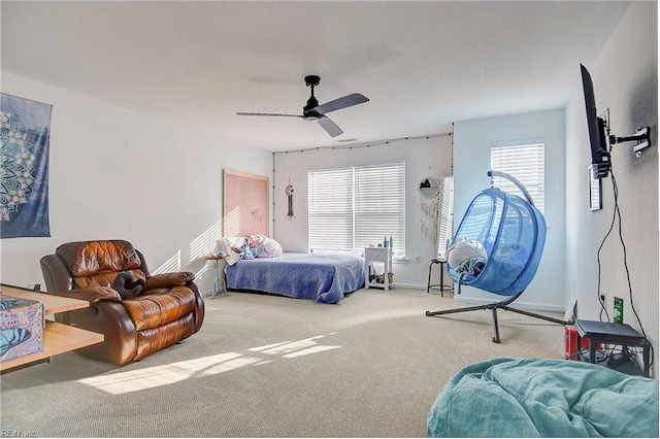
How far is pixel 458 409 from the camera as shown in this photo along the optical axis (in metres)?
1.51

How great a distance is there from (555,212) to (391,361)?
3.07 metres

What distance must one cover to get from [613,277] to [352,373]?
1.99 metres

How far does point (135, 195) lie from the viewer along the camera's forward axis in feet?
14.0

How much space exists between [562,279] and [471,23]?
3.43 metres

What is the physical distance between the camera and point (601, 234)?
270 cm

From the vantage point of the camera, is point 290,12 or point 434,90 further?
point 434,90

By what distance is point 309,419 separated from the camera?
1.94m

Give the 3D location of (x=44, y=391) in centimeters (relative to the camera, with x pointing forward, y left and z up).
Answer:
(227, 187, -113)

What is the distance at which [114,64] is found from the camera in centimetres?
298

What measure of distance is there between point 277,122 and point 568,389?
14.0 ft

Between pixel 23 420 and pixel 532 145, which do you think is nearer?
pixel 23 420

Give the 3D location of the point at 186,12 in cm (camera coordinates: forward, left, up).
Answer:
(224, 93, 134)

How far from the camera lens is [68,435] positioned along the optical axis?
71.0 inches

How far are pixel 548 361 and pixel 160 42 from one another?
3.27 meters

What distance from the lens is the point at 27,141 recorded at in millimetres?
3244

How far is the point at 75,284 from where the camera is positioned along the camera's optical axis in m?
2.98

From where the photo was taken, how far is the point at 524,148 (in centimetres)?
448

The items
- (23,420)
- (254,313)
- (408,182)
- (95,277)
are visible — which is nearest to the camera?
(23,420)

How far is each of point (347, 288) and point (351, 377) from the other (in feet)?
8.81

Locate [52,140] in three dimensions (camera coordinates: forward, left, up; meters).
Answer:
(3.45, 2.77, 0.79)

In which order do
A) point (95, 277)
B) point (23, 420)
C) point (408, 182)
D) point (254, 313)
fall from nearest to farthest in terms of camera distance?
point (23, 420), point (95, 277), point (254, 313), point (408, 182)
